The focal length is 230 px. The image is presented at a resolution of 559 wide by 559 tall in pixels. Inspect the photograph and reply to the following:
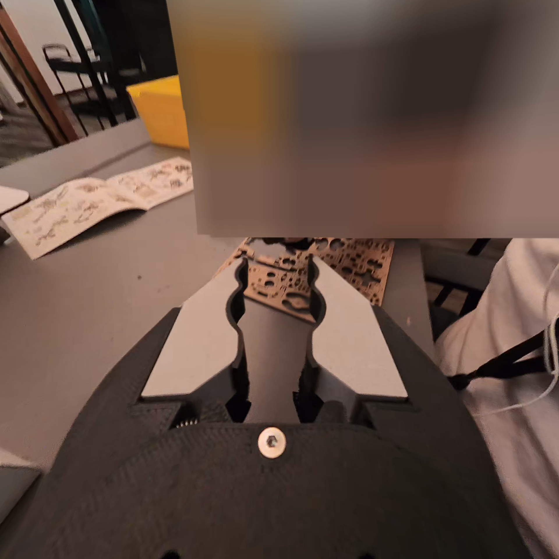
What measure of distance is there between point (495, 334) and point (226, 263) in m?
0.275

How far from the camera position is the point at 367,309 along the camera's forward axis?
0.091 meters

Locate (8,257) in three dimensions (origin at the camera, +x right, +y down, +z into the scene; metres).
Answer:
(-0.332, -0.027, 0.287)

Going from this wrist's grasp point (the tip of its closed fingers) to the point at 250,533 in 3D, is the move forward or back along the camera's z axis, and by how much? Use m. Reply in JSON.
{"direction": "back", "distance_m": 0.114}

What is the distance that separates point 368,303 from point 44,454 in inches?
9.13

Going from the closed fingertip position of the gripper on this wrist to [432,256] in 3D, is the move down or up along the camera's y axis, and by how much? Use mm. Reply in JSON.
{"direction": "up", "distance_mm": 30}

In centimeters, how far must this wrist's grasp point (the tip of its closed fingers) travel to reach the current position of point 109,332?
18.6

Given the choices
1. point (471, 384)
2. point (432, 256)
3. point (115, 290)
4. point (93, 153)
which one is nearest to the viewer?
point (471, 384)

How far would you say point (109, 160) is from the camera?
48.8 centimetres

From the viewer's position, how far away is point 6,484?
0.134 metres

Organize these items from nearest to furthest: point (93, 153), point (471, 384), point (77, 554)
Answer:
point (77, 554)
point (471, 384)
point (93, 153)

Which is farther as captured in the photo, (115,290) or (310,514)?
(115,290)

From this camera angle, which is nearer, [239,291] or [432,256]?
[239,291]

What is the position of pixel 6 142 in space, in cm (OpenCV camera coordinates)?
(-295.9, -148.7, 254.0)

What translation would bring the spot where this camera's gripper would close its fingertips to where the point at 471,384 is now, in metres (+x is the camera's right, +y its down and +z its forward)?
(0.179, 0.112, 0.065)

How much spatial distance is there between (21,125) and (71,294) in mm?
4450

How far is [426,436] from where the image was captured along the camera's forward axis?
0.178 ft

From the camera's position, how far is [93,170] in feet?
1.494

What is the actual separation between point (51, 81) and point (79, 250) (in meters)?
5.236

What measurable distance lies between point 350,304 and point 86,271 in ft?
1.025

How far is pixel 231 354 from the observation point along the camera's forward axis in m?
0.074

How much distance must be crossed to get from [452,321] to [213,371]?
0.445 meters

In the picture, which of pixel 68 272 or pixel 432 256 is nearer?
pixel 68 272

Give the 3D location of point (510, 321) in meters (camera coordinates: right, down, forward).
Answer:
(0.197, 0.036, 0.201)

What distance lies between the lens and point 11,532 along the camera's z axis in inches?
5.28

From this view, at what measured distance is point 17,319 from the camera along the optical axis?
0.228 m

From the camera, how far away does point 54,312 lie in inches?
9.23
